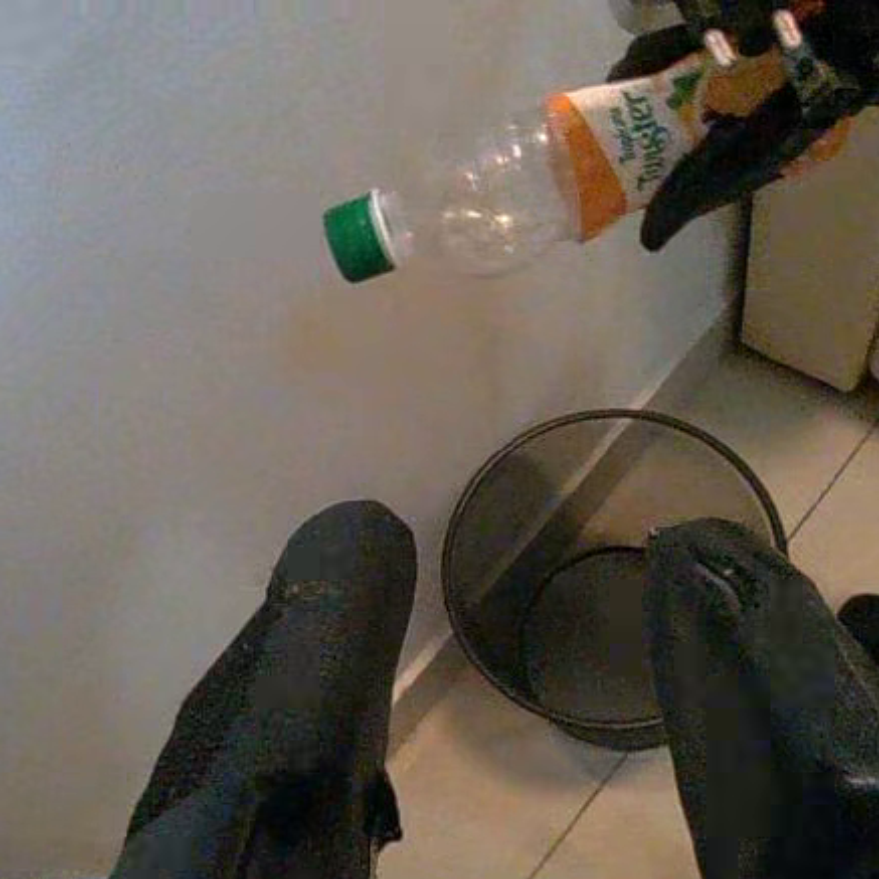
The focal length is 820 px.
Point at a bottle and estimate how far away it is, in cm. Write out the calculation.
Pixel: (554, 176)
Opposite edges: (348, 280), (739, 81)
Span in pixels = √((739 − 348)² + (280 − 81)²) = 439 px
Physical span ≈ 16.2 cm
Distance from the camera = focal length × physical span / span in pixels = 820 × 16.2 / 439 = 30.3 cm
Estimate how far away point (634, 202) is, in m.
0.306
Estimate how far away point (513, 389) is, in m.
0.662
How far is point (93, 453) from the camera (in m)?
0.400
